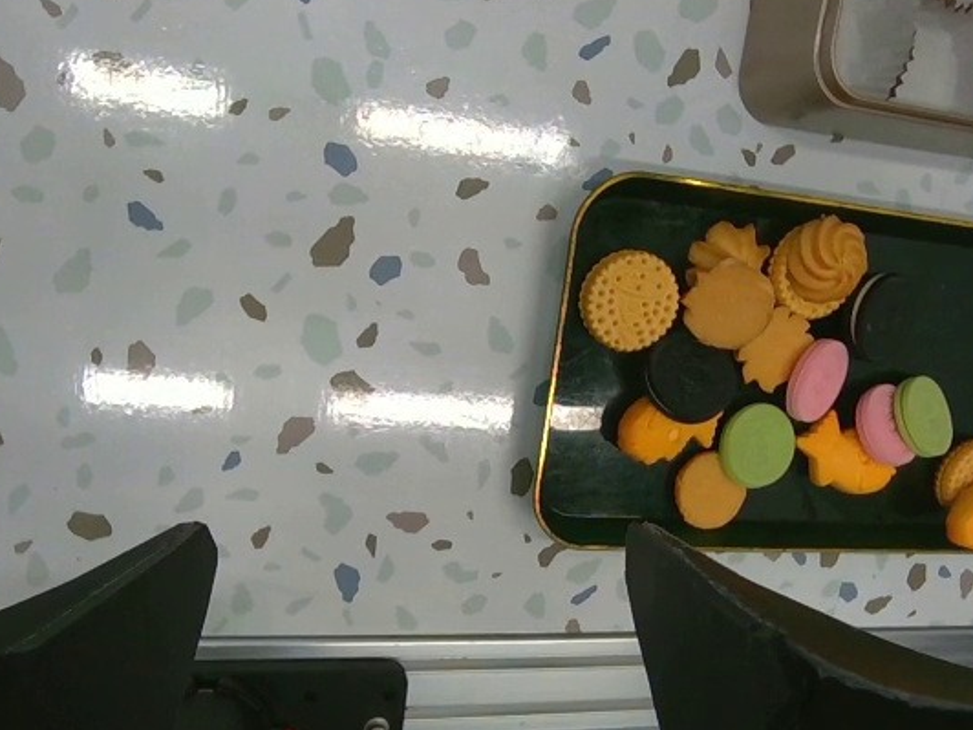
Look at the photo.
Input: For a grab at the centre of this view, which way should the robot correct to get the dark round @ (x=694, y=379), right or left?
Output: Right.
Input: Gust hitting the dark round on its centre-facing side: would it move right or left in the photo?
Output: Right.
